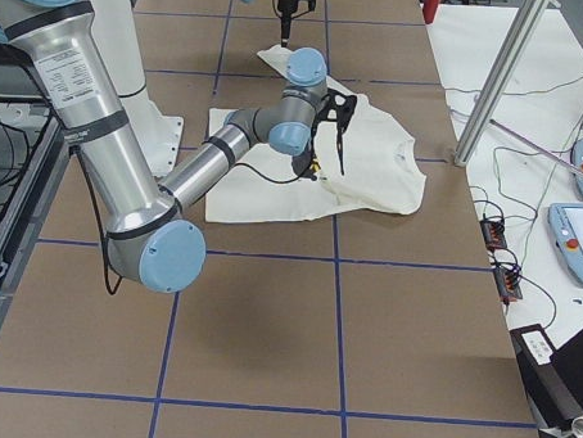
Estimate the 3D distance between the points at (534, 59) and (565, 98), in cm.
26.3
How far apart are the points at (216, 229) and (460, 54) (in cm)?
142.0
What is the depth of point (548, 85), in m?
1.860
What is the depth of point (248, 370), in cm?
106.2
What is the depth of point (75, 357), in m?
1.080
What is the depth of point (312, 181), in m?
1.401
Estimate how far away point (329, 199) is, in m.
1.356
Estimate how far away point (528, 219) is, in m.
1.454
